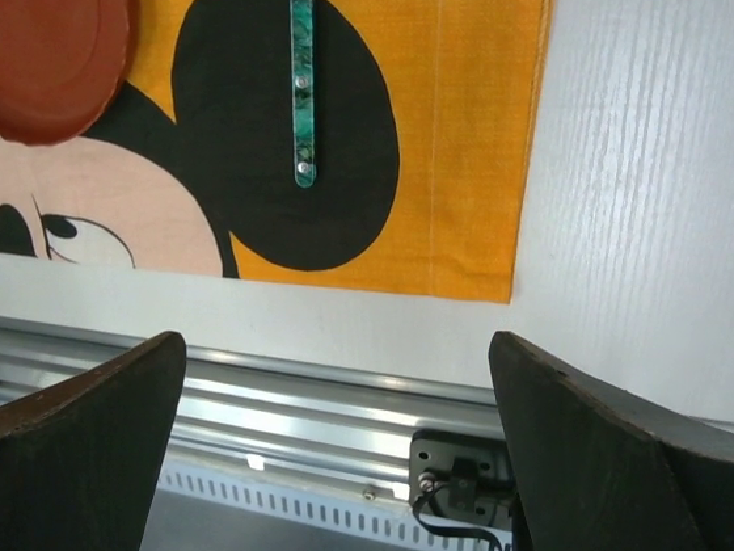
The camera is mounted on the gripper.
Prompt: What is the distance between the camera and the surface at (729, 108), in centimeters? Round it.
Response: The depth is 23 centimeters.

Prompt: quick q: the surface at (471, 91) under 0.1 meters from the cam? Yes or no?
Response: No.

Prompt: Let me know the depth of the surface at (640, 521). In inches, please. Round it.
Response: The depth is 3 inches.

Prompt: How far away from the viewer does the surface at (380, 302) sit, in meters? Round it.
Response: 0.32 meters from the camera.

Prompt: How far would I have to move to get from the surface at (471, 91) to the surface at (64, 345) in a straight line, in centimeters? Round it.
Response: Best guess: 37 centimeters.

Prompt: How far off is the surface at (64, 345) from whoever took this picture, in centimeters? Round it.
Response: About 41 centimeters.

